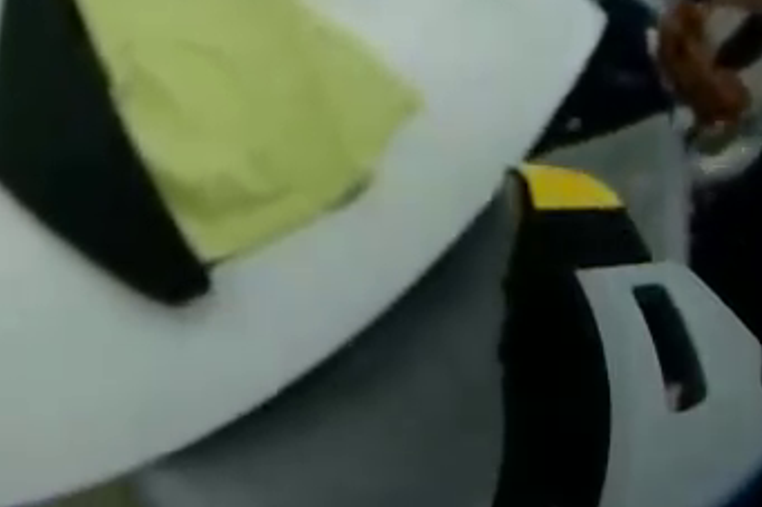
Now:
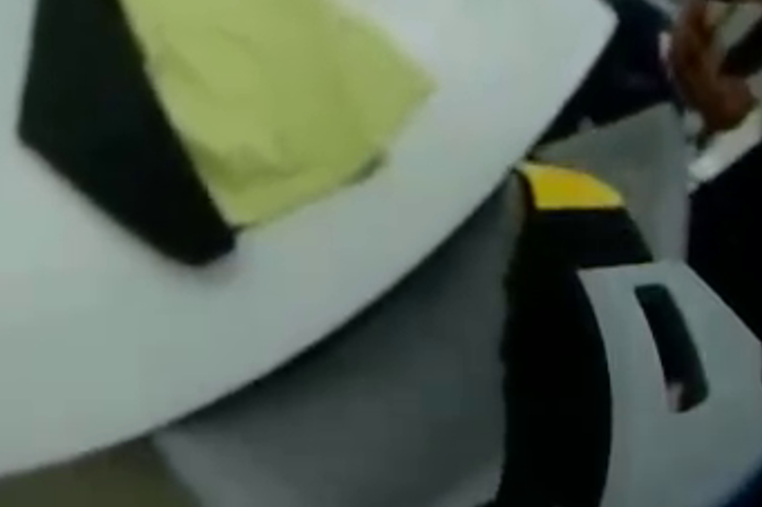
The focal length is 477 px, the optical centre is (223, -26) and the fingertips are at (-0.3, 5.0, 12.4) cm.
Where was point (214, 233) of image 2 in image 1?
[187, 270]
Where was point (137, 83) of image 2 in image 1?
[102, 109]
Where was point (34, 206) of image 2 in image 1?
[1, 239]
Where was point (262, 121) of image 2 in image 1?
[238, 144]
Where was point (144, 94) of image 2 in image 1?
[109, 121]
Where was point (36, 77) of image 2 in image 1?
[0, 100]
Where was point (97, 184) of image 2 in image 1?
[64, 221]
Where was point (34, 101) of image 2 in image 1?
out of view
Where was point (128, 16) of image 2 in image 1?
[93, 37]
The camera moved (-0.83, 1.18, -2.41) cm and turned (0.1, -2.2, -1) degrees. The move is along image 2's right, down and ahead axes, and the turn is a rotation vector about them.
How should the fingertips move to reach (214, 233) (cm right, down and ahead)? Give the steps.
Match in image 1: (187, 270)
Lens distortion: too large to triangulate
Depth by eye ≈ 25.1 cm
Right of the camera ≈ -0.6 cm
Down from the camera ≈ 15.3 cm
From the fingertips = (right, down, depth) - fingertips = (-0.6, 15.3, 25.1) - (-0.3, 5.0, 12.4) = (-0.3, 10.3, 12.7) cm
Between the fingers? no
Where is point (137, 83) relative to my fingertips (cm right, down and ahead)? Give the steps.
Match in image 1: (102, 109)
Lens distortion: too large to triangulate
Depth by eye ≈ 31.7 cm
Right of the camera ≈ -5.9 cm
Down from the camera ≈ 7.5 cm
From the fingertips = (right, down, depth) - fingertips = (-5.9, 7.5, 31.7) - (-0.3, 5.0, 12.4) = (-5.6, 2.5, 19.3) cm
Between the fingers? no
